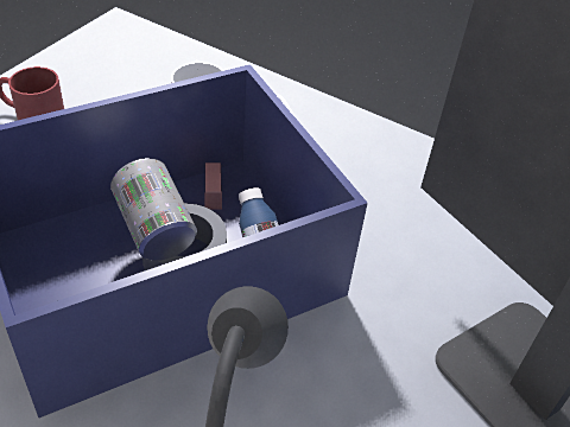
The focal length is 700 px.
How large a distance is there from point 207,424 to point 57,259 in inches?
19.73

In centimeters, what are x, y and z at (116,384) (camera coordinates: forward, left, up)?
(79.4, 19.1, -19.5)

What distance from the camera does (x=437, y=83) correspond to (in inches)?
97.75

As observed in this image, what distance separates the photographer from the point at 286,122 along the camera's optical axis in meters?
0.897

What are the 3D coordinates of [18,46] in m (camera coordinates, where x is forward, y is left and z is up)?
(2.466, 0.945, 0.591)

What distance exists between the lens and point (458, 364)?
2.756 ft

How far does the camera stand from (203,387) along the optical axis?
80.5 cm

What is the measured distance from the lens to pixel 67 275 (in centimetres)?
90.0

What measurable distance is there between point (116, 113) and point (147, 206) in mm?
156

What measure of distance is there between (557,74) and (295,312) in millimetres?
417

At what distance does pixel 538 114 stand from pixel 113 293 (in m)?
0.448

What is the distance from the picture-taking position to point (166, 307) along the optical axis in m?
0.742

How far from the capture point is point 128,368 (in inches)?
30.83

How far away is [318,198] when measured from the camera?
0.880m

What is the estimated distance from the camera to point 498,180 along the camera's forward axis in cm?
75.9

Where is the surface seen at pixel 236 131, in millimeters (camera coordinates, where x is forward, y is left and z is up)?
(1030, 71, 121)

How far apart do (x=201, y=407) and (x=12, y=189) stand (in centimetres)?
37.9

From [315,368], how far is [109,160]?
0.393 m
